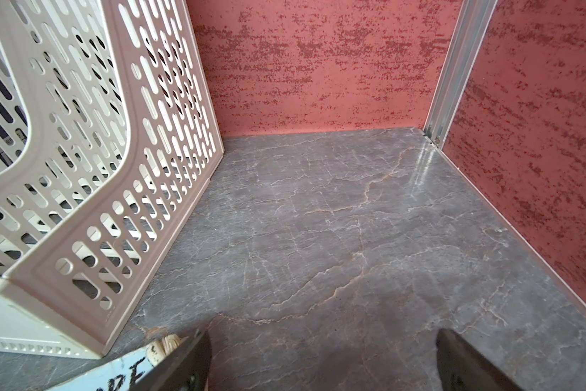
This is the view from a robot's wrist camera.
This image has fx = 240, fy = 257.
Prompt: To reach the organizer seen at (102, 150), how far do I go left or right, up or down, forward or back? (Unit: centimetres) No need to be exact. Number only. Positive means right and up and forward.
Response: (-30, 1, 26)

